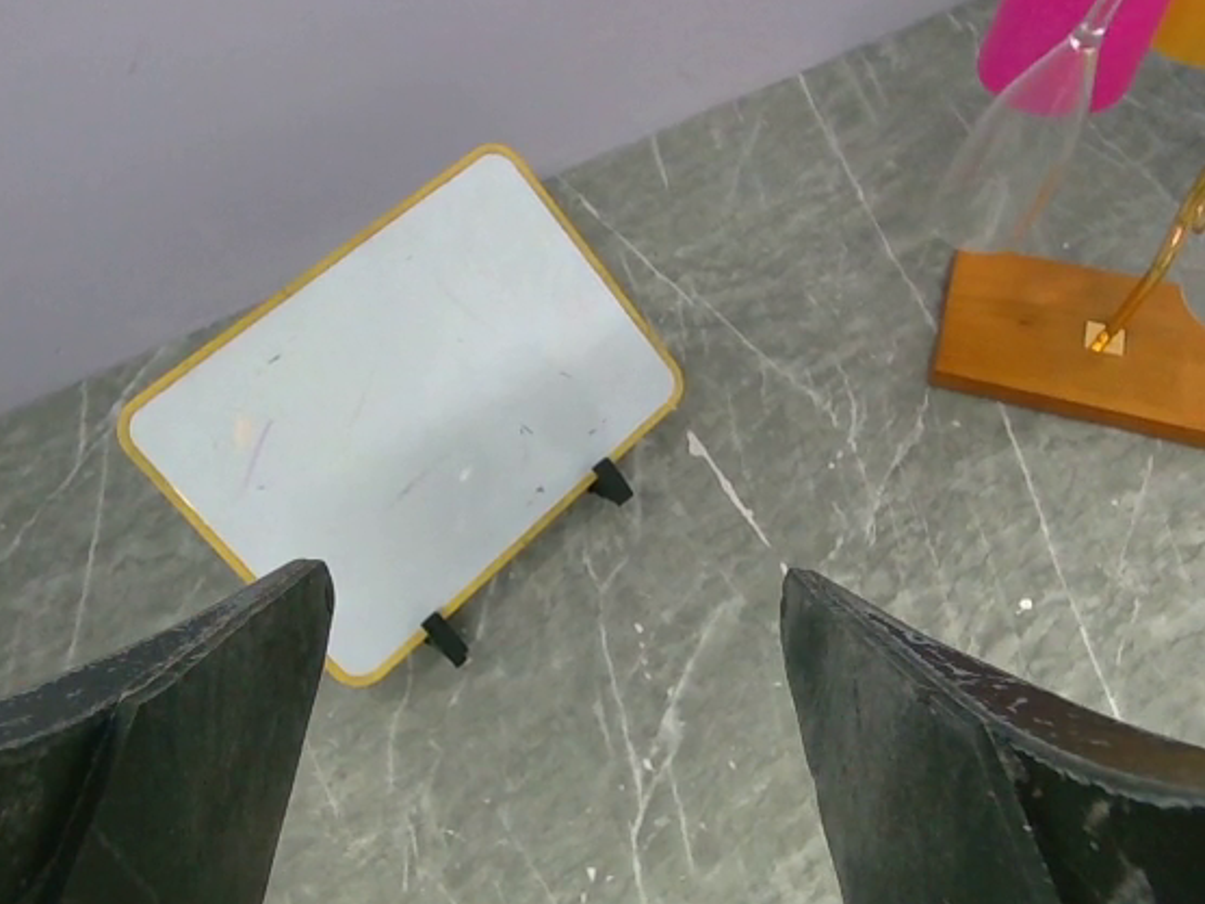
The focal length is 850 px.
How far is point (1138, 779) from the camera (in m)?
0.063
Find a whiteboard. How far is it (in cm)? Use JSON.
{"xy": [417, 406], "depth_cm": 51.9}
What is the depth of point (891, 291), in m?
0.635
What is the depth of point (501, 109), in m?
0.644
